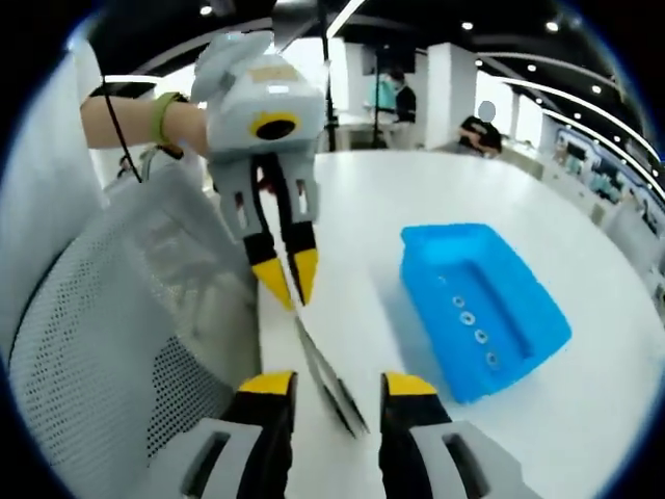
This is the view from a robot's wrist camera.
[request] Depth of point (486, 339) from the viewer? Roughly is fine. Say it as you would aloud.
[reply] Six inches.
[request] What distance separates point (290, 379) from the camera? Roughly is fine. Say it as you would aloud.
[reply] Four inches.
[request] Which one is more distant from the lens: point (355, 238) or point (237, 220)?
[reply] Point (355, 238).
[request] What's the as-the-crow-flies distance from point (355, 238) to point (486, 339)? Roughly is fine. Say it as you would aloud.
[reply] Eight inches.
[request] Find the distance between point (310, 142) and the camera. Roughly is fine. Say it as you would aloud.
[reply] Six inches.
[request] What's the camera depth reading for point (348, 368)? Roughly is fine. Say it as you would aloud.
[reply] Six inches.
